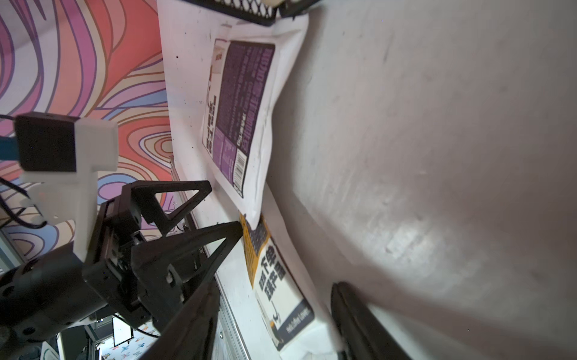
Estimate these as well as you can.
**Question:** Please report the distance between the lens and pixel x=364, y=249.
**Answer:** ~0.08 meters.

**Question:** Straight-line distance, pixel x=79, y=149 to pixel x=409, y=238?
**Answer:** ~0.20 meters.

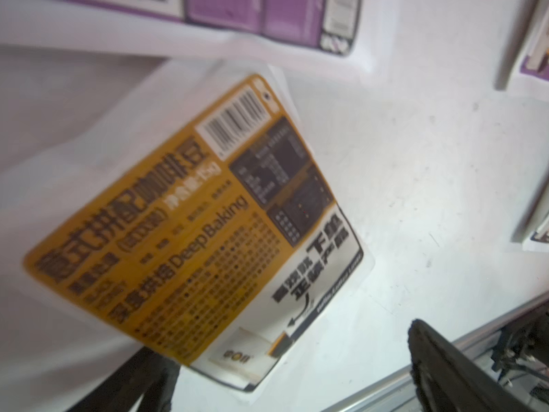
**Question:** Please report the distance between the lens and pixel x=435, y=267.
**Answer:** ~0.16 meters.

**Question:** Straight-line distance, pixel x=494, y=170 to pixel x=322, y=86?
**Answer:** ~0.16 meters.

